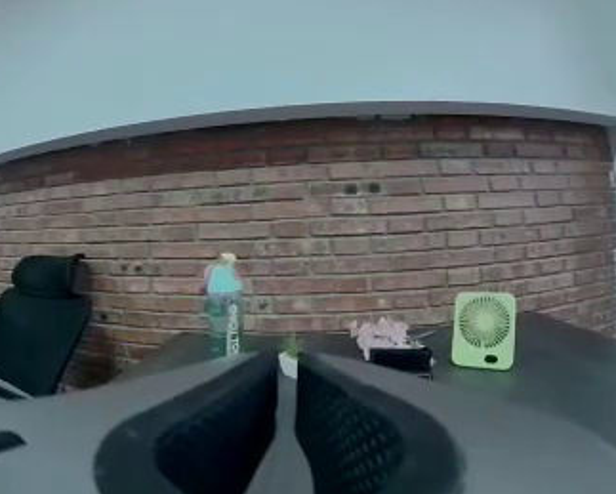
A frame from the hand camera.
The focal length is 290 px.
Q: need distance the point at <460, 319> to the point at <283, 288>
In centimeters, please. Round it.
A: Approximately 51 centimeters
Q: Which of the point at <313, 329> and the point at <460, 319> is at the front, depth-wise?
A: The point at <460, 319>
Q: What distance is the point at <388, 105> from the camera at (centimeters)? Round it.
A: Approximately 77 centimeters
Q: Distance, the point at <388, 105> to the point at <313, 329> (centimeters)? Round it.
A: Approximately 72 centimeters
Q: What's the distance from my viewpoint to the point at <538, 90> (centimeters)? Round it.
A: Approximately 72 centimeters
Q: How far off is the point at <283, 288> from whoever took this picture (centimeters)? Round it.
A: Approximately 90 centimeters
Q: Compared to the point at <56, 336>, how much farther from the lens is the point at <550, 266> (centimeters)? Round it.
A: Approximately 19 centimeters
